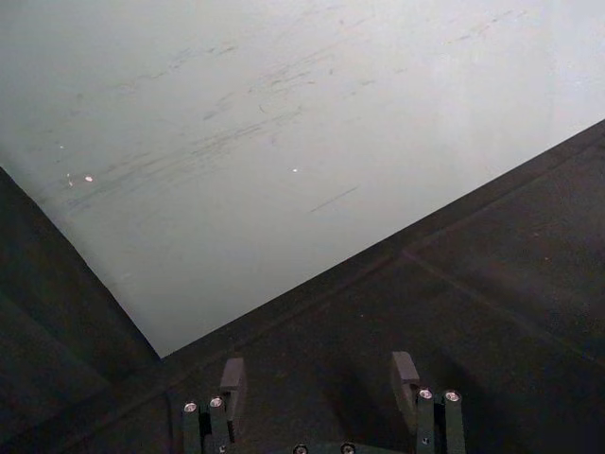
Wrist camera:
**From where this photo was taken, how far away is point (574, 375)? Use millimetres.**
251 millimetres.

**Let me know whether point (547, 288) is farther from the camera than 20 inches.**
No.

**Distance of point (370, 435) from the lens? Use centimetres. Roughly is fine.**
26 centimetres.

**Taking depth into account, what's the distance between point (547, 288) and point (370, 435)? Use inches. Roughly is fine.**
8 inches.

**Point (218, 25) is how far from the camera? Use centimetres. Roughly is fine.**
59 centimetres.

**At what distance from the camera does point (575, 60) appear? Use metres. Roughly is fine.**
0.86 metres.

